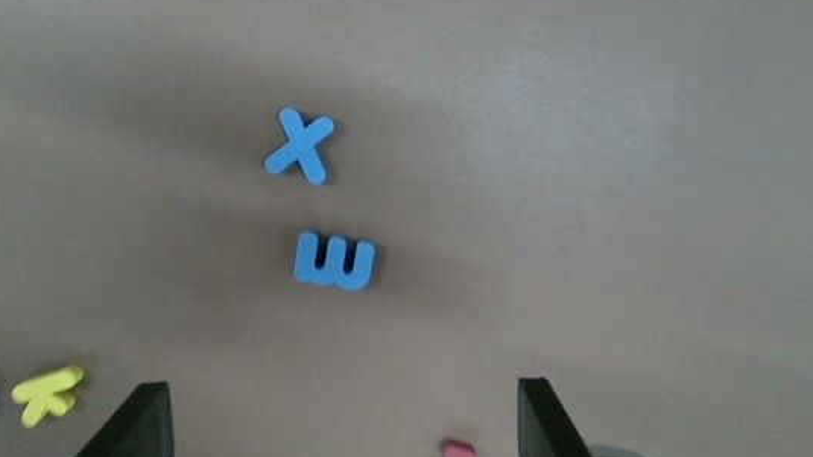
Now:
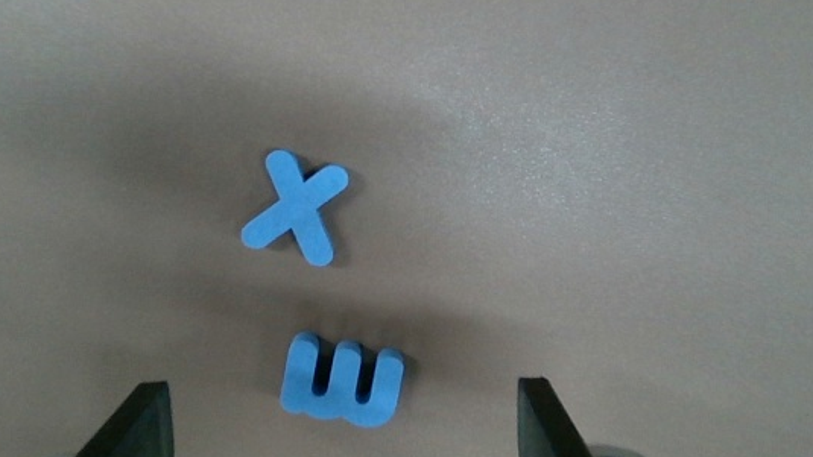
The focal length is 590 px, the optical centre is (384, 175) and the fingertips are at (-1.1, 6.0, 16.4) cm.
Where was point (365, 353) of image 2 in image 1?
[349, 242]
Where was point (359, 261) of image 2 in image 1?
[344, 180]
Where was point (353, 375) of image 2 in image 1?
[341, 256]
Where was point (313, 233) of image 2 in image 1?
[312, 161]
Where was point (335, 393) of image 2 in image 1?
[329, 267]
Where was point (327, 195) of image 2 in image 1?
[320, 136]
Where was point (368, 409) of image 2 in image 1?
[351, 277]
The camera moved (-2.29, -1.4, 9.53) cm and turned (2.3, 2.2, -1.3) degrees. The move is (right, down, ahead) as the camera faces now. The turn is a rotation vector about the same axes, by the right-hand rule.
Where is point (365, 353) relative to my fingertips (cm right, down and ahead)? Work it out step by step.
Match in image 1: (349, 242)
Lens distortion: small
Without the rotation = (349, 242) rotated by (-2.3, -2.2, 1.3) degrees = (324, 265)
Shift in y = 265 - 353 = -88 px
Pixels from centre = 265 - 175 = 90 px
Depth = (focal length * move down - pixels from centre * move ahead) / shift = (590 * (-1.4) - 90 * 9.53) / (-88) = (-826 - 857.7) / (-88) = -1683.7 / (-88) = 19.1 cm
Right of the camera = (x - centre x) * depth / focal length = (365 - 384) * 19.1 / 590 = -0.6 cm
Down from the camera = (y - centre y) * depth / focal length = (353 - 175) * 19.1 / 590 = 5.8 cm
Offset = (right, down, depth) - fingertips = (-0.6, 5.8, 19.1) - (-1.1, 6.0, 16.4) = (0.5, -0.2, 2.7) cm
Between the fingers? no
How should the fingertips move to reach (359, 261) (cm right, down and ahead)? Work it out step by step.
Match in image 1: (344, 180)
Lens distortion: small
Without the rotation = (344, 180) rotated by (-2.3, -2.2, 1.3) degrees = (321, 203)
Shift in y = 203 - 261 = -58 px
Pixels from centre = 203 - 175 = 28 px
Depth = (focal length * move down - pixels from centre * move ahead) / shift = (590 * (-1.4) - 28 * 9.53) / (-58) = (-826 - 266.84) / (-58) = -1092.84 / (-58) = 18.8 cm
Right of the camera = (x - centre x) * depth / focal length = (359 - 384) * 18.8 / 590 = -0.8 cm
Down from the camera = (y - centre y) * depth / focal length = (261 - 175) * 18.8 / 590 = 2.7 cm
Offset = (right, down, depth) - fingertips = (-0.8, 2.7, 18.8) - (-1.1, 6.0, 16.4) = (0.3, -3.3, 2.4) cm
Between the fingers? no
